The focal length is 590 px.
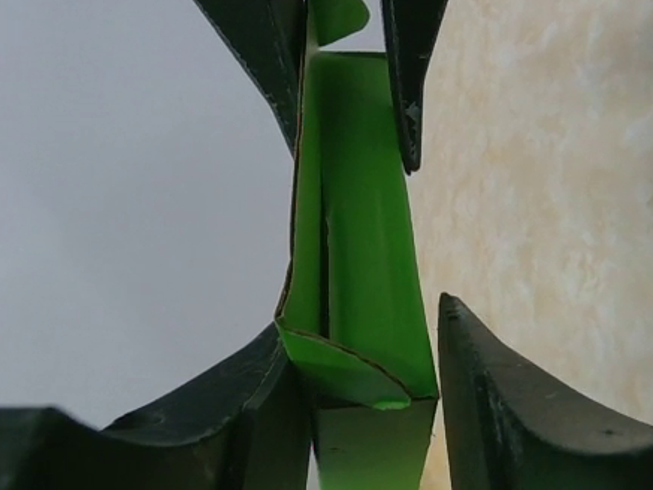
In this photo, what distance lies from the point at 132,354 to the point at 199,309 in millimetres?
86

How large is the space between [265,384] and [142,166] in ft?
1.980

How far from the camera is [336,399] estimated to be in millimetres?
112

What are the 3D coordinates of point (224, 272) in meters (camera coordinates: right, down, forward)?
(-0.116, 0.032, 0.686)

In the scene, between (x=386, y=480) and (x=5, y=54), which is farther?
(x=5, y=54)

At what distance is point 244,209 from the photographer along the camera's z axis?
68.8cm

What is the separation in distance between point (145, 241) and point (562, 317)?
17.81 inches

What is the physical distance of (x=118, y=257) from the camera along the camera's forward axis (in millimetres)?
653

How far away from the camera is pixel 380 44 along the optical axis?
2.367 feet

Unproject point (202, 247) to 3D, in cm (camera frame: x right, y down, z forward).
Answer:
(-14.0, 0.2, 67.7)

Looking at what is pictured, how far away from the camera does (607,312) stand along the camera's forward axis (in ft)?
1.144

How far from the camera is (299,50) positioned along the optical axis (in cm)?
15.6

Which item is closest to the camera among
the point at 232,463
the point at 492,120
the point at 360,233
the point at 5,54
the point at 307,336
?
the point at 232,463

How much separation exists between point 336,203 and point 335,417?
48mm

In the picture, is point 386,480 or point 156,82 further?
point 156,82

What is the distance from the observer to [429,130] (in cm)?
65.8

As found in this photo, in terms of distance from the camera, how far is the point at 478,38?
55.3cm

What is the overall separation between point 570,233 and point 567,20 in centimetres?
16.1

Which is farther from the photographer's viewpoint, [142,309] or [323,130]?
[142,309]

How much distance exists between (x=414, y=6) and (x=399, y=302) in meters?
0.071

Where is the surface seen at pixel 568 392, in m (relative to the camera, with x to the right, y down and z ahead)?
(0.036, 0.022, 0.085)

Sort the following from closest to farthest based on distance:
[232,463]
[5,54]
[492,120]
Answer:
[232,463] → [492,120] → [5,54]

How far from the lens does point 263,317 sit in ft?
2.303
